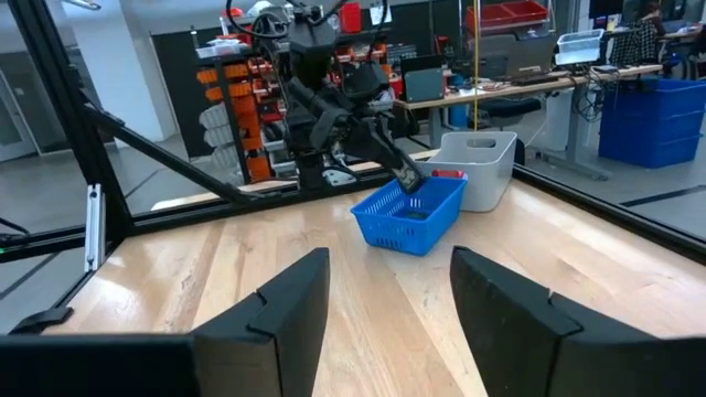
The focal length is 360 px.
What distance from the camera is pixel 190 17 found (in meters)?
4.256

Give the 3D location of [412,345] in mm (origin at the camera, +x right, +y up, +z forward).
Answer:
(51, -131, 319)

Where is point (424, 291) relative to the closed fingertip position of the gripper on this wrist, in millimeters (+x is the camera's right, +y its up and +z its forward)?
(65, -81, 279)

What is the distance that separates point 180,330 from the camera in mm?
382

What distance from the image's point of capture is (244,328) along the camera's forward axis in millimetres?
59

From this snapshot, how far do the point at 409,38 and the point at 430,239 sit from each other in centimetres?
481.8

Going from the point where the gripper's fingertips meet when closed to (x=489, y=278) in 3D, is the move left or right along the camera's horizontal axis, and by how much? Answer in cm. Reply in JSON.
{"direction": "right", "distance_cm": 2.0}

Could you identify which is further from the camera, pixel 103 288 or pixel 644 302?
pixel 103 288

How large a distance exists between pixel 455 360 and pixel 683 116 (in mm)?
3393

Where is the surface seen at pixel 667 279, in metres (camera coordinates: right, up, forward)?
(0.312, -0.079, 0.352)

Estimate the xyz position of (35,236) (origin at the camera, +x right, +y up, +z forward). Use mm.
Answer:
(-582, -67, 644)

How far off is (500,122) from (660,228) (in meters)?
2.953

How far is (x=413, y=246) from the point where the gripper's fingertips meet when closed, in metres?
0.352

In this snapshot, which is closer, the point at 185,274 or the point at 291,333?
the point at 291,333

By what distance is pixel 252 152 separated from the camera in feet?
8.918

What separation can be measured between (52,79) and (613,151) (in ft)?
11.758

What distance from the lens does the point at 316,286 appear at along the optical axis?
8.3 cm

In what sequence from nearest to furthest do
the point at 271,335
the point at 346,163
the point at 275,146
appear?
the point at 271,335
the point at 346,163
the point at 275,146

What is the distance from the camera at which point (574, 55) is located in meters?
2.461

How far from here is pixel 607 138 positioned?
2.982 meters

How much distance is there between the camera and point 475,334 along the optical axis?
3.46 inches

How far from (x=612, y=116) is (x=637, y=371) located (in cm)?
357.4

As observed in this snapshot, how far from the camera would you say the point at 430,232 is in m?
0.446

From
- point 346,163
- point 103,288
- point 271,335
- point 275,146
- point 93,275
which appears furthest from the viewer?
point 275,146

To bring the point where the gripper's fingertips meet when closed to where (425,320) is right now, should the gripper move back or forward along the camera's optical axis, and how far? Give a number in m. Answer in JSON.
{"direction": "forward", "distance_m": 0.239}

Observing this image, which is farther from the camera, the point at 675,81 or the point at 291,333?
the point at 675,81

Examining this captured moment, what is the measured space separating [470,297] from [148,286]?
0.502 m
